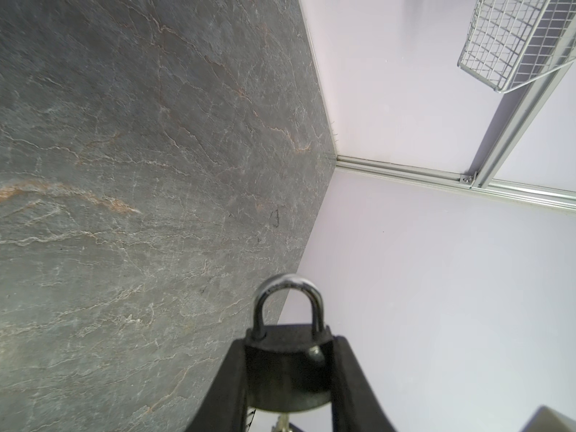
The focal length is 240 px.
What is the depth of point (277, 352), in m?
0.08
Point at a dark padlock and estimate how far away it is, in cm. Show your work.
Pixel: (288, 351)
Endpoints: (244, 343), (332, 343)
Apparent size = 332 - 244 = 88 px
Actual size ≈ 3.0 cm
Distance = focal length · actual size / apparent size = 240 · 3.0 / 88 = 8.2 cm
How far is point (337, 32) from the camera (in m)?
0.47
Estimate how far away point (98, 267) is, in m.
0.23
